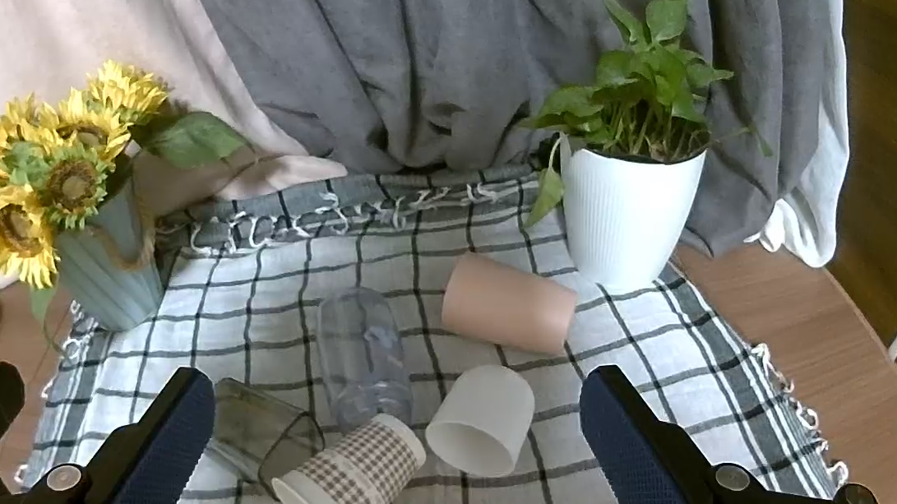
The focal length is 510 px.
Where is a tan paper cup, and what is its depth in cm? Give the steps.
Pixel: (492, 301)
Edges: (447, 287), (568, 327)
Size in pixels = √((568 − 447)² + (327 − 287)²) = 127 px
Real size ≈ 10.5 cm
Depth = focal length × real size ÷ size in pixels = 510 × 10.5 ÷ 127 = 42.2 cm
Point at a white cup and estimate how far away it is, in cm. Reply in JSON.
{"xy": [478, 431], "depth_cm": 31.6}
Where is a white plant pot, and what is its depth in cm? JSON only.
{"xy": [628, 212], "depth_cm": 39.6}
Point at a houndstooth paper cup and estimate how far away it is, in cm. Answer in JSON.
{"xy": [345, 487], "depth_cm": 28.4}
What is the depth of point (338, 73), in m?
0.499
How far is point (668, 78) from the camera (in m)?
0.320
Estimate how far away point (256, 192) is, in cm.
61.8
